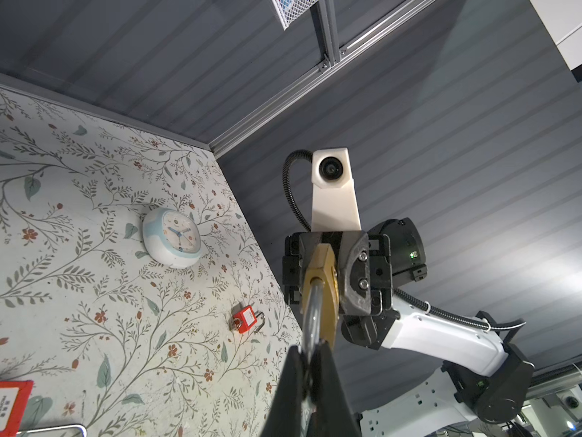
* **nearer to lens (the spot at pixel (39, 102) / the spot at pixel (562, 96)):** The spot at pixel (39, 102).
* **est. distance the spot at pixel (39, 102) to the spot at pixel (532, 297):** 1102 mm.
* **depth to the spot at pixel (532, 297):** 620 mm.
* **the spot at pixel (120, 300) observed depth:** 342 mm.
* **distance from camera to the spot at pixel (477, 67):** 624 mm.
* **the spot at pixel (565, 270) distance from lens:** 593 mm.
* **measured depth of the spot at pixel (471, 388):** 347 mm.
